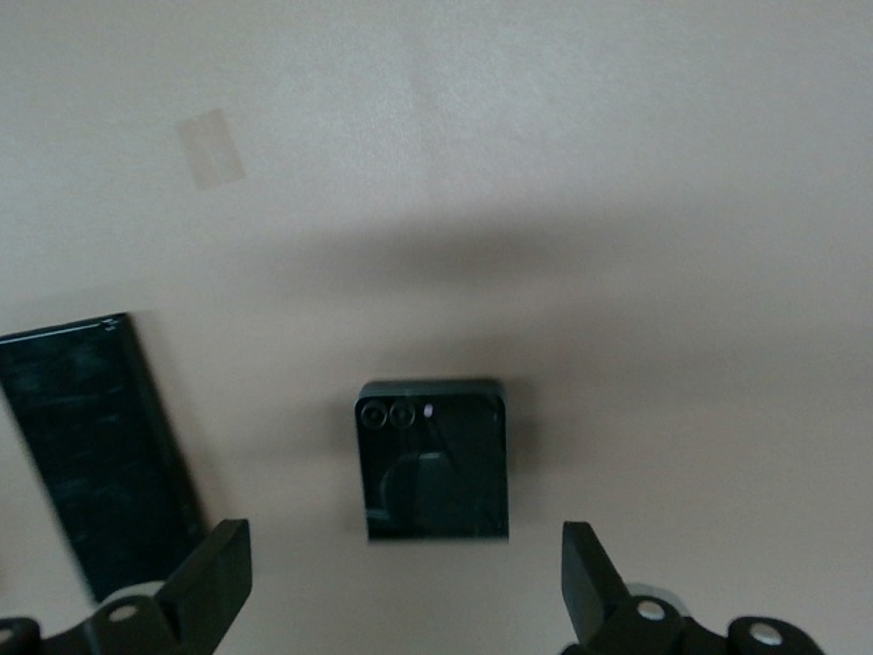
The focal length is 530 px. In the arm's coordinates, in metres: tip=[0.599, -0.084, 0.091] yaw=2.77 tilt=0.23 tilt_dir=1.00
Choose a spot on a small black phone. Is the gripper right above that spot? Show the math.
Small black phone: at (431, 435)
Where the gripper would land: (425, 421)
Gap right in the picture ≈ 0.003 m
Gap up in the picture ≈ -0.007 m
Picture right, in the arm's axes = (cos(yaw), sin(yaw)) = (cos(2.77), sin(2.77)) = (-0.932, 0.363)
Picture up, in the arm's axes = (-sin(yaw), cos(yaw)) = (-0.363, -0.932)
Move = gap right × picture right + gap up × picture up = 0.003 × (-0.932, 0.363) + (-0.007) × (-0.363, -0.932) = (0.000, 0.008) m
Target = tip + move = (0.599, -0.084) + (0.000, 0.008) = (0.599, -0.076) m
Distance to move = √(0.000² + 0.008²) = 0.008 m
Lined up (within 0.02 m)? 0.008 < 0.02, so yes
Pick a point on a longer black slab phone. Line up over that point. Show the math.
Longer black slab phone: at (77, 382)
Where the gripper would land: (425, 421)
Gap right in the picture ≈ -0.170 m
Gap up in the picture ≈ 0.011 m
Picture right, in the arm's axes = (cos(yaw), sin(yaw)) = (cos(2.77), sin(2.77)) = (-0.932, 0.363)
Picture up, in the arm's axes = (-sin(yaw), cos(yaw)) = (-0.363, -0.932)
Move = gap right × picture right + gap up × picture up = -0.170 × (-0.932, 0.363) + 0.011 × (-0.363, -0.932) = (0.154, -0.072) m
Target = tip + move = (0.599, -0.084) + (0.154, -0.072) = (0.753, -0.156) m
Distance to move = √(0.154² + (-0.072)²) = 0.170 m
Lined up before moving (within 0.02 m)? 0.170 ≥ 0.02, so no
